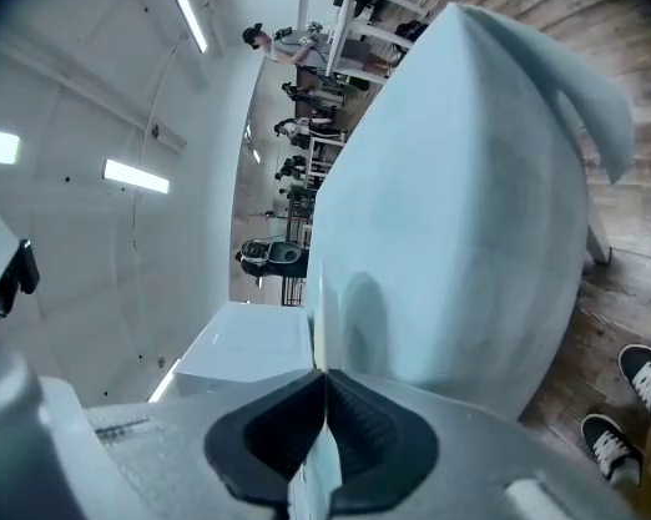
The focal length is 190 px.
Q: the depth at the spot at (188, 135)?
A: 10.4 feet
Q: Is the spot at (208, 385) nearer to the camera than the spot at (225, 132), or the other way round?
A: the spot at (208, 385)
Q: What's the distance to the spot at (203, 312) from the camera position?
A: 12.3 feet
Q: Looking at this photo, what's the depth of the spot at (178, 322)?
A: 12.0 feet
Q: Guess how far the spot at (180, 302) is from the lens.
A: 11.9 feet
